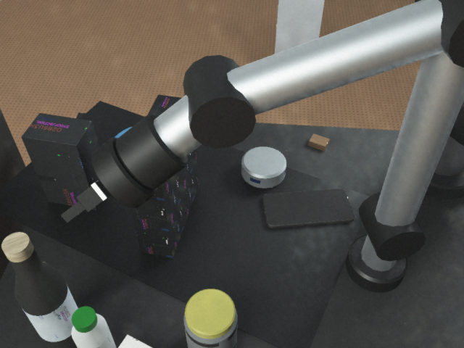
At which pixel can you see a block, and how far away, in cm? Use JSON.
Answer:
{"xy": [318, 142], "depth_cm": 98.2}

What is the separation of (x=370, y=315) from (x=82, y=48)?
2400 millimetres

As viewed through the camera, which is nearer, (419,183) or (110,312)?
(419,183)

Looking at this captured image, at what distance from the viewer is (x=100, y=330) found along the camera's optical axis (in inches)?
24.75

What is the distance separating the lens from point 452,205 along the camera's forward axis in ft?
2.909

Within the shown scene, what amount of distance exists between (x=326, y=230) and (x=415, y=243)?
0.617 ft

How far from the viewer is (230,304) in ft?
2.110

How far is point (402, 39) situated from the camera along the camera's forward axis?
1.499ft

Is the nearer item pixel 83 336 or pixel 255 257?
pixel 83 336

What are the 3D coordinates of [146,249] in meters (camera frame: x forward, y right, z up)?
(0.802, -0.141, -0.124)

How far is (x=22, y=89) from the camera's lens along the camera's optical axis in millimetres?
2433

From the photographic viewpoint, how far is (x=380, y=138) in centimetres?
101.0

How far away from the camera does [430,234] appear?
84.2cm

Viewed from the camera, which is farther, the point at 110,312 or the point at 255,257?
the point at 255,257

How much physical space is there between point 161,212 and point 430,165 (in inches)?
14.81

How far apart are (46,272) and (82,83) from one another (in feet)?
6.682

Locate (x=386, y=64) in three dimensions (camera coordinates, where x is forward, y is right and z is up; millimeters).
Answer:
(473, 151, 107)

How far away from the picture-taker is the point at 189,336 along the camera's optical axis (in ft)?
2.098

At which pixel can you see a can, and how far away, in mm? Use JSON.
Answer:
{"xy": [263, 167], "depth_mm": 902}
